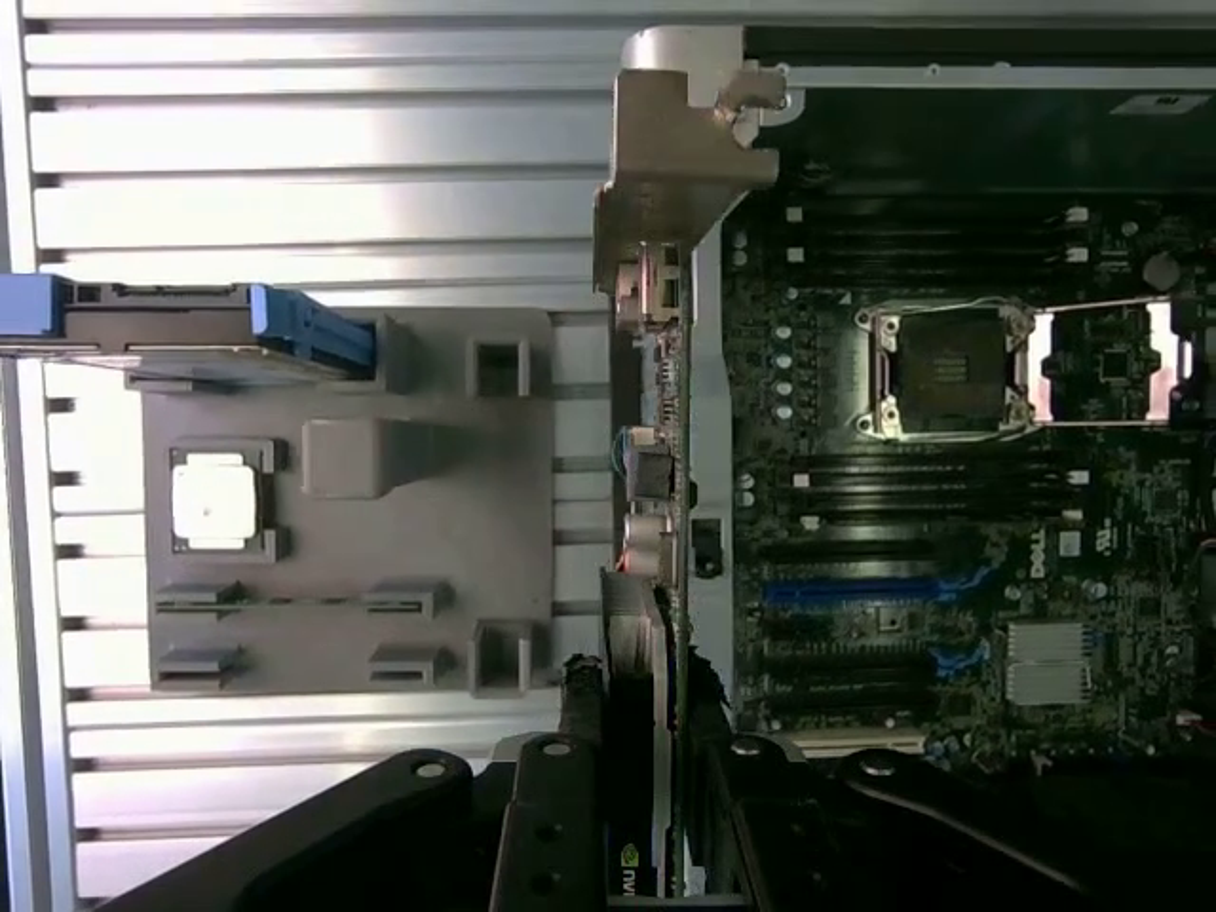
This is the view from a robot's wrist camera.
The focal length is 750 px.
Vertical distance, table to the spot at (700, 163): 29.8 cm
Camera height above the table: 40.9 cm
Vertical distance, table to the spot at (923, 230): 1.8 cm
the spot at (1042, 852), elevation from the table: 33.1 cm
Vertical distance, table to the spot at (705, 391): 16.6 cm
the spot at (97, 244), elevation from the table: 0.0 cm
